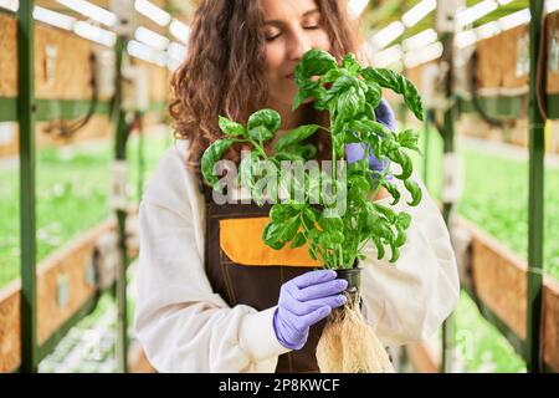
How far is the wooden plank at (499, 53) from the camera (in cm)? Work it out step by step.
Edges: (512, 28), (512, 88)
Physical span ≈ 15.9 cm
Span in the image = 88 - 28 = 60 px
Focal length ≈ 840 px
Depth = focal length · physical span / span in the image = 840 · 15.9 / 60 = 222.6 cm
